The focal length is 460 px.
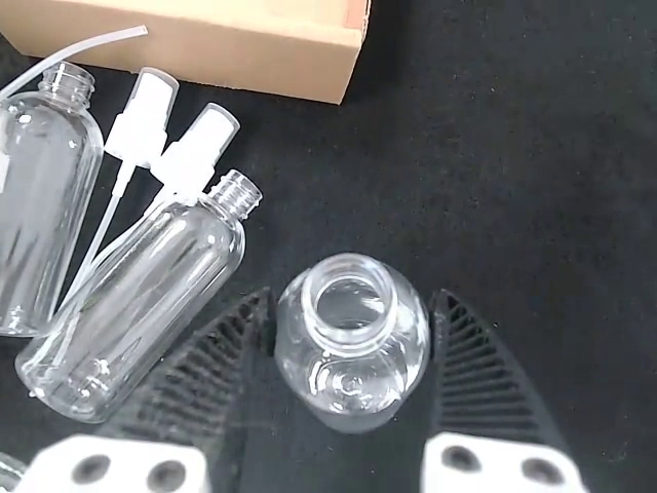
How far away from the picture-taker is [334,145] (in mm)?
234

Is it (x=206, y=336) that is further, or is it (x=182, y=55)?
(x=182, y=55)

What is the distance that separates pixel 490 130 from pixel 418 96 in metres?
0.041

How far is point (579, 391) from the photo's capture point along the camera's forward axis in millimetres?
224

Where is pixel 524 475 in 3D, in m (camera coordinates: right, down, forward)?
(0.032, 0.037, 0.074)

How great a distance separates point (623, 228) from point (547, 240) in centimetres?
4.2

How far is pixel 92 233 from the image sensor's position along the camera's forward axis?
0.701 ft

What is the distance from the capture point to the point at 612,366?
0.227 meters

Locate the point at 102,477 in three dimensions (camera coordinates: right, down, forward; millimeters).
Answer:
(-35, 38, 74)

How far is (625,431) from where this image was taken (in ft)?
0.731

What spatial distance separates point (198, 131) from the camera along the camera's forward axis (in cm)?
21.3

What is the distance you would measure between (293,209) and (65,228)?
9.8 cm

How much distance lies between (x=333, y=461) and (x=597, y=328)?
144 millimetres

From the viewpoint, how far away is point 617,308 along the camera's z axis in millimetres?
232

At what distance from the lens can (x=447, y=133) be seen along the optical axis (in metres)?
0.240

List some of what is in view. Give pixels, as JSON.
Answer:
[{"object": "clear bottle", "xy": [350, 339]}]

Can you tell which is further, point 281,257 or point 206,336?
point 281,257
